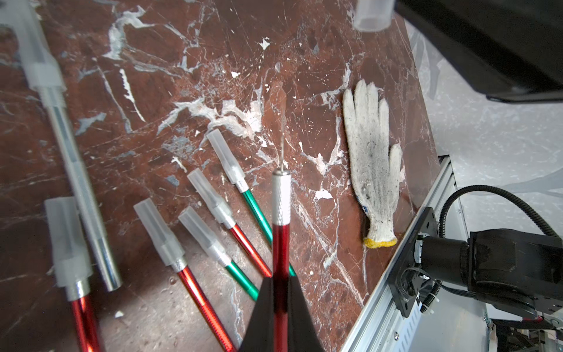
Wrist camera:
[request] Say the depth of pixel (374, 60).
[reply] 325 millimeters
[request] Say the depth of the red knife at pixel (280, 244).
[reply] 82 millimeters
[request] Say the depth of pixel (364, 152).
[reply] 271 millimeters
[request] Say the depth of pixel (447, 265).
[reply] 291 millimeters
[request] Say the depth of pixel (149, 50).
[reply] 134 millimeters
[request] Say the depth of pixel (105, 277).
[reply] 107 millimeters
